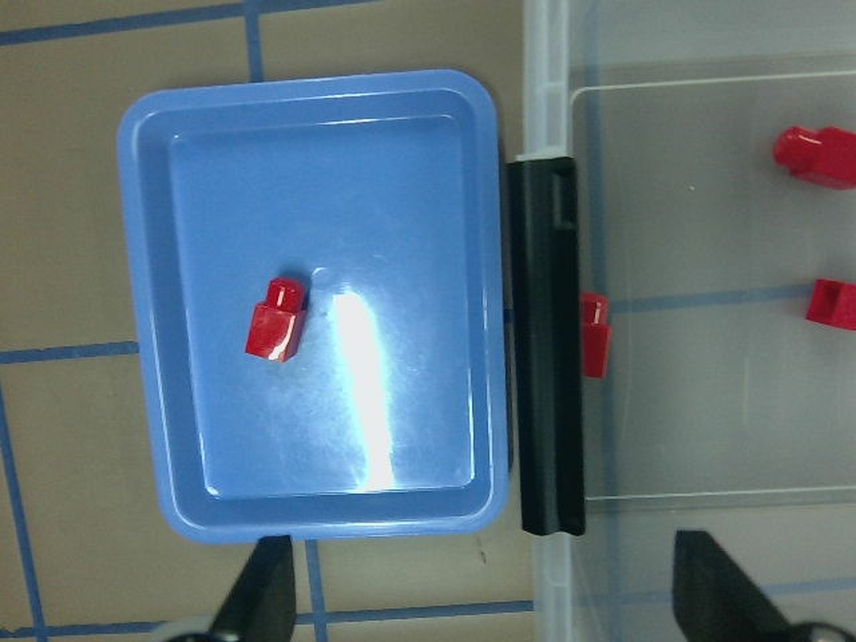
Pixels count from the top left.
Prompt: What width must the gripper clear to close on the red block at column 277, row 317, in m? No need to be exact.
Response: 0.03 m.

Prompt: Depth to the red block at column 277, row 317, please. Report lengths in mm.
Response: 437 mm.

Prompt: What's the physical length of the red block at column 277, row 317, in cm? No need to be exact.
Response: 6 cm.

